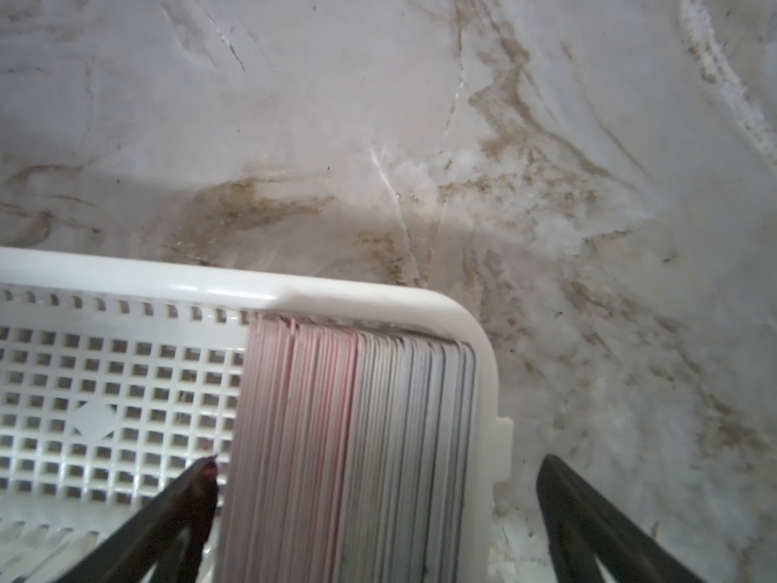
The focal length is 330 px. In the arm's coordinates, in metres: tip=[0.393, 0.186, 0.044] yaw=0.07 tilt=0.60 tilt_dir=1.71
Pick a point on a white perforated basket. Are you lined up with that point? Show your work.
White perforated basket: pixel (82, 357)
Going straight down, the gripper lands at: (380, 476)
Error right in the image ≈ -0.115 m
Error up in the image ≈ 0.029 m
Image right, in the arm's axes = (cos(yaw), sin(yaw)) = (cos(0.07), sin(0.07)) = (0.998, 0.070)
Image up, in the arm's axes = (-sin(yaw), cos(yaw)) = (-0.070, 0.998)
Move = error right × image right + error up × image up = -0.115 × (0.998, 0.070) + 0.029 × (-0.070, 0.998) = (-0.117, 0.021) m
Goal = tip + move = (0.393, 0.186) + (-0.117, 0.021) = (0.276, 0.207) m
Length of the move = √((-0.117)² + 0.021²) = 0.119 m
Lined up (within 0.02 m)? 0.119 ≥ 0.02, so no
